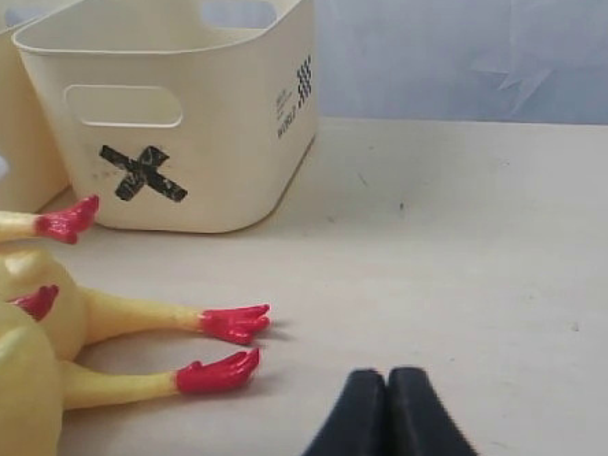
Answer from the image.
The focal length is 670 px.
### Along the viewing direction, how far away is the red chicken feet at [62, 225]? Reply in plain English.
It's about 32.9 centimetres away.

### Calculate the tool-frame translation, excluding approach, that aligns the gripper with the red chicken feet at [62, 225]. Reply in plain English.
Move 15.4 centimetres left and 3.7 centimetres down.

